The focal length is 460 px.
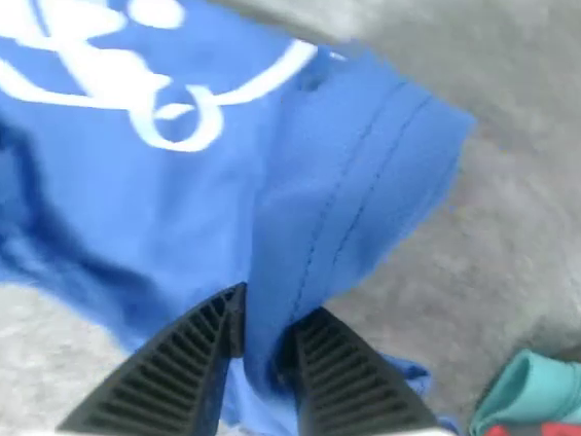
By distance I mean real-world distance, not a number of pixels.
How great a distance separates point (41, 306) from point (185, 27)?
138 mm

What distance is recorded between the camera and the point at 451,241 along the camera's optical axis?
19.4 centimetres

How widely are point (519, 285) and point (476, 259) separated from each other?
0.94 inches

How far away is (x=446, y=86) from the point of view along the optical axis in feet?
0.563

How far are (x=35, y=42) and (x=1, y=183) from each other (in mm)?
51

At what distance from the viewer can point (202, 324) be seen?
111 mm

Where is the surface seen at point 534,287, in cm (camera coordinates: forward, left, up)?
(20.2, -10.6, -3.0)

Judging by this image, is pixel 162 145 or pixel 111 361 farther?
pixel 111 361

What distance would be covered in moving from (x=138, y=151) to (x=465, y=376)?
6.98 inches

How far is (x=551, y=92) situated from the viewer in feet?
0.563

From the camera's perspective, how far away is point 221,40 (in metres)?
0.153

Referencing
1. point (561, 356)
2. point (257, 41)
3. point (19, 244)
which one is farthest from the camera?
point (561, 356)

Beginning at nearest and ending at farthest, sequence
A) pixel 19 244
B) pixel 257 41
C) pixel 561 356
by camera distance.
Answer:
1. pixel 257 41
2. pixel 19 244
3. pixel 561 356

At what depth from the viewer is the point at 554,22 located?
16.3 centimetres

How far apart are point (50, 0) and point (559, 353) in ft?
0.820

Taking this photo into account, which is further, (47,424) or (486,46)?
(47,424)

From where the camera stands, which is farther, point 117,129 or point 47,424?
point 47,424

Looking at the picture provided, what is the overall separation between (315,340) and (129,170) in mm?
100

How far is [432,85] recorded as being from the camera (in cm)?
17.1

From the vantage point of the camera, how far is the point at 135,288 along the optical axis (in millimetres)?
184

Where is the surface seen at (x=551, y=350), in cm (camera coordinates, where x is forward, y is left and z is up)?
(21.3, -12.1, -6.1)

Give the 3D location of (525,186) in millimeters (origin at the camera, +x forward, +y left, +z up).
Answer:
(185, -94, 12)

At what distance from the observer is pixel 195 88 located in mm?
158
